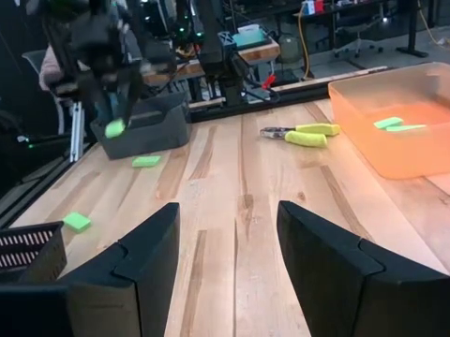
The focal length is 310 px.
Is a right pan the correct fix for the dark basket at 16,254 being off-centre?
no
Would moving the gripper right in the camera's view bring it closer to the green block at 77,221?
no
